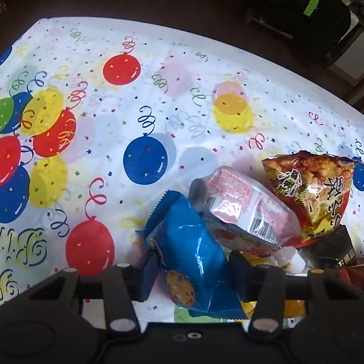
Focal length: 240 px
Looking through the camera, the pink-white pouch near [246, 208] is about 14.0 cm away.
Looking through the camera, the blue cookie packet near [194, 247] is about 13.4 cm away.
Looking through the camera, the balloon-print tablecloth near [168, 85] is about 24.0 cm away.
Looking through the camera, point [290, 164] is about 16.7 cm away.
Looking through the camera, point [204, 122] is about 23.3 cm away.
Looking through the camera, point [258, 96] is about 26.3 cm away.
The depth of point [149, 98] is 22.9 cm.
